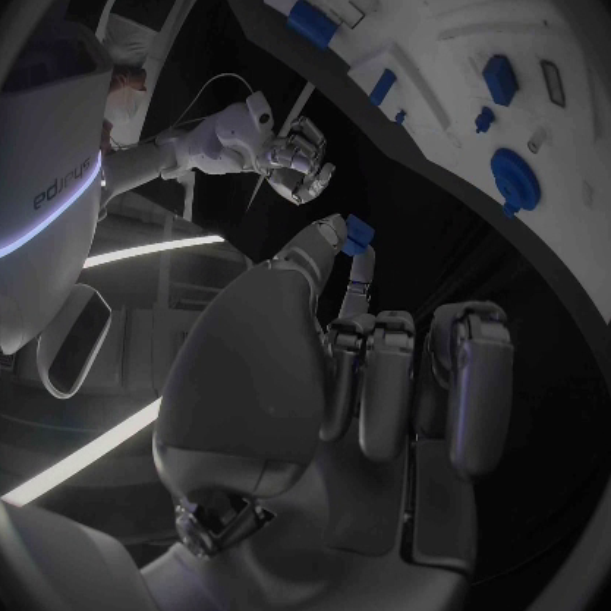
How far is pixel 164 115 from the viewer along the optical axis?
906mm

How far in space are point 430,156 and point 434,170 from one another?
0.067 metres

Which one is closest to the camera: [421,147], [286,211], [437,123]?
[437,123]

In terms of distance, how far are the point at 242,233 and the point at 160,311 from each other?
161.8 centimetres

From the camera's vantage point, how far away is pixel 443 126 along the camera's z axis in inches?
6.58

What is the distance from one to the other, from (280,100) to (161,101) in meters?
0.834

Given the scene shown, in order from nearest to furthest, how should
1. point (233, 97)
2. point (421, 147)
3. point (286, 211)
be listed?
point (421, 147) → point (233, 97) → point (286, 211)

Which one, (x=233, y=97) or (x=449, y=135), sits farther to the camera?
(x=233, y=97)

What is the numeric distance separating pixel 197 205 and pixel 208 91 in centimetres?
70.3

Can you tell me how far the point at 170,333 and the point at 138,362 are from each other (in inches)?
20.74

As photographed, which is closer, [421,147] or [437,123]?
[437,123]

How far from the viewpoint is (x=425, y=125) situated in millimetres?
193

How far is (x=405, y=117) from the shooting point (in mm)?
223

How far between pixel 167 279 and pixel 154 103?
6.323ft

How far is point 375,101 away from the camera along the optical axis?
6.90 inches

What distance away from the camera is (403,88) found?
161 millimetres

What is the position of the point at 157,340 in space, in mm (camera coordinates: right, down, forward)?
(-1844, 372, 2051)

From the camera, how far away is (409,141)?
0.342 metres

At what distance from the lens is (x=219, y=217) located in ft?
4.739

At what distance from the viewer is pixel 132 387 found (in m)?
1.754

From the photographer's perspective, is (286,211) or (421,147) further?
(286,211)

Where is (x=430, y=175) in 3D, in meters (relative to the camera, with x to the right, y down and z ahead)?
(0.317, -0.260, 0.398)

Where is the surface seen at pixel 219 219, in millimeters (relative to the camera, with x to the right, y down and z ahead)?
(-704, -559, 1453)
